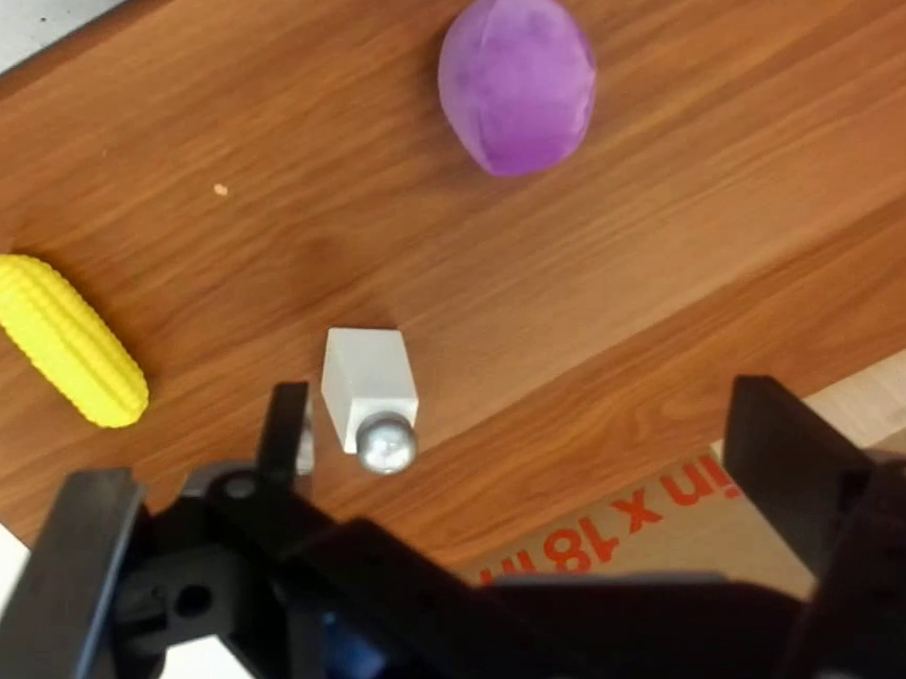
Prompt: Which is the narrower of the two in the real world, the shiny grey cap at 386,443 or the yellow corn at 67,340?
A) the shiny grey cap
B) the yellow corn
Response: A

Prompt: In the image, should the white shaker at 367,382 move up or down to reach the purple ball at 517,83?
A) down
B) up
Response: B

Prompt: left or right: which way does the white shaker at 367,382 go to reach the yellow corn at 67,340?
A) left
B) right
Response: A

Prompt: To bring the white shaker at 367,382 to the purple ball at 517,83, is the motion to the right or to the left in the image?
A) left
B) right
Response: B

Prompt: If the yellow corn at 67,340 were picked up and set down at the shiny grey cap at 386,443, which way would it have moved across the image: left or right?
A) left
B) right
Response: B

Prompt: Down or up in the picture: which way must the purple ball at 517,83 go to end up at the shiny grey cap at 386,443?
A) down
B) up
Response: A

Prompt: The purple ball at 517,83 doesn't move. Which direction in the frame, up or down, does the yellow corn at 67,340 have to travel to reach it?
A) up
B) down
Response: A

